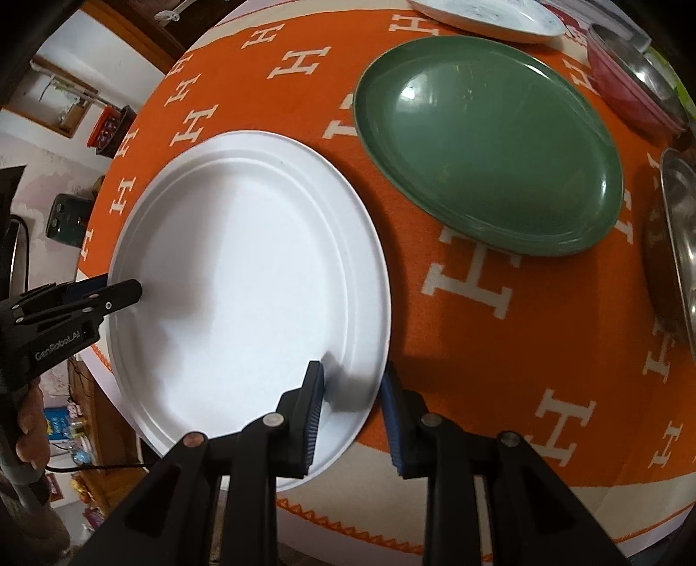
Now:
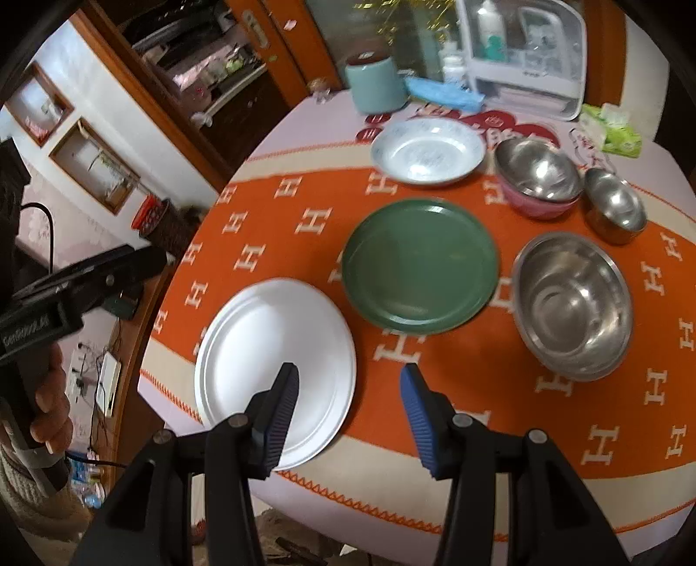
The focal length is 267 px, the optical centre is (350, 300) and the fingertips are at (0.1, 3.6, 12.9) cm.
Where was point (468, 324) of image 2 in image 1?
[589, 250]
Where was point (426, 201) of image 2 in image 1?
[495, 45]
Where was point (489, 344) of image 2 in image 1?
[610, 289]
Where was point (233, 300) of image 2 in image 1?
[155, 182]
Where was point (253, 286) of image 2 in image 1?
[190, 153]
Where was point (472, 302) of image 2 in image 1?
[597, 218]
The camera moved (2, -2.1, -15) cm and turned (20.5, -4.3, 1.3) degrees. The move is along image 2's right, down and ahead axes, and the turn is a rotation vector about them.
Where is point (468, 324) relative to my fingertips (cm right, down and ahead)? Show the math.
Match in image 1: (589, 250)
Lens distortion: too large to triangulate
Estimated depth ≈ 24.8 cm
Right of the camera ≈ 11.8 cm
Down from the camera ≈ 2.4 cm
From the fingertips = (right, down, depth) - fingertips = (11.8, 2.4, 24.8) - (0.1, 3.6, 12.9) = (11.7, -1.2, 11.9) cm
Between the fingers? no
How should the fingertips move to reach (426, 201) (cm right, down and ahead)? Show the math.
Match in image 1: (495, 45)
Lens distortion: too large to triangulate
Estimated depth ≈ 30.9 cm
Right of the camera ≈ 9.5 cm
Down from the camera ≈ -12.4 cm
From the fingertips = (right, down, depth) - fingertips = (9.5, -12.4, 30.9) - (0.1, 3.6, 12.9) = (9.4, -16.0, 18.0) cm
Between the fingers? no
